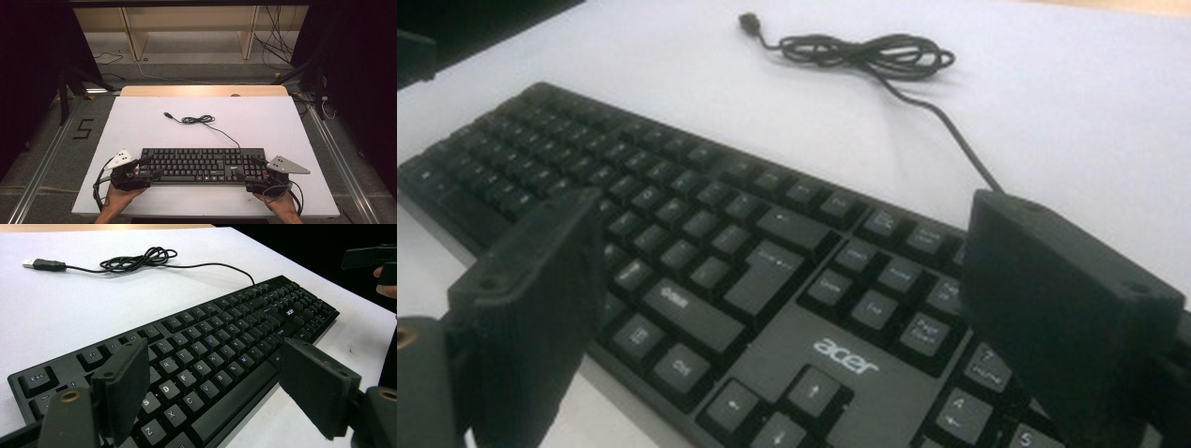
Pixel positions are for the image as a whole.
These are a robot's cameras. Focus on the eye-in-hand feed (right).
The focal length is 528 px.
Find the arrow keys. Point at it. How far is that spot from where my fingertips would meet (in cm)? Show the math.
Where the fingertips would meet: at (776, 225), depth ≈ 11.2 cm
Arrow keys: at (817, 391), depth ≈ 17.3 cm
Forward = object depth - fingertip depth = 17.3 - 11.2 = 6.1 cm
Right of the fingertips ≈ 1.8 cm
Down from the fingertips ≈ 5.9 cm
Distance = sqrt(forward^2 + right^2 + down^2) = sqrt(6.1^2 + 1.8^2 + 5.9^2) = 8.7 cm
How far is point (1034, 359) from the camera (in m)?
0.068
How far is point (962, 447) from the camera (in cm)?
15.4
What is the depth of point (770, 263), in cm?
21.6
